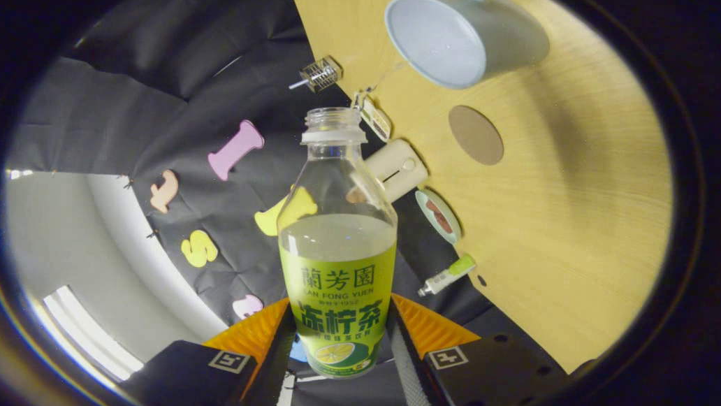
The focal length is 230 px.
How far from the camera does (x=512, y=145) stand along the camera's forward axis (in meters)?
0.224

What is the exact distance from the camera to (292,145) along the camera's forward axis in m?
0.810

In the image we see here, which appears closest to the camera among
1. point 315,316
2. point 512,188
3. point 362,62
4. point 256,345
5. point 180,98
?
point 256,345

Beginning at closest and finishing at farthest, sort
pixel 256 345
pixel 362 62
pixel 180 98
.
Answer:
1. pixel 256 345
2. pixel 362 62
3. pixel 180 98

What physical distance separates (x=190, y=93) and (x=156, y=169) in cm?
50.9

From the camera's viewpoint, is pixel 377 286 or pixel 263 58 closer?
pixel 377 286

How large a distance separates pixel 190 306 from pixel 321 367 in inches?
64.48

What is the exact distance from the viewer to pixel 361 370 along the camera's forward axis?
10.8 cm

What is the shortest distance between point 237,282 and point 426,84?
117.3 centimetres

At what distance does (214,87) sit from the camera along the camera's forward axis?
731 mm

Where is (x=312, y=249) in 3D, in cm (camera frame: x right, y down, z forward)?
(-1.9, 2.1, 8.7)

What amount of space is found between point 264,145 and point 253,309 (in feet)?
3.068

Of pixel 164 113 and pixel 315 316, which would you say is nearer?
pixel 315 316

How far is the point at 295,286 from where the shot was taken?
3.74 inches

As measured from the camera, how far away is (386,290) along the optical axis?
0.104 meters

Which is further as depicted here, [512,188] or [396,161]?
[396,161]

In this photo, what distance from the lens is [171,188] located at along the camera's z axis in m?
0.846

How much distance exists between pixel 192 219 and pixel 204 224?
8.7 cm

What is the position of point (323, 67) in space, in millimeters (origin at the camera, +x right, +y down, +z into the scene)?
(-87, -422, 497)

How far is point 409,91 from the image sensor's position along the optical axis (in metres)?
0.373

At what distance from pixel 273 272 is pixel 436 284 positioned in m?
0.704

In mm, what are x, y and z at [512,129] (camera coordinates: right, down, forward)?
(182, -98, 204)

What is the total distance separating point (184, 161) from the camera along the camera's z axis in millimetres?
819
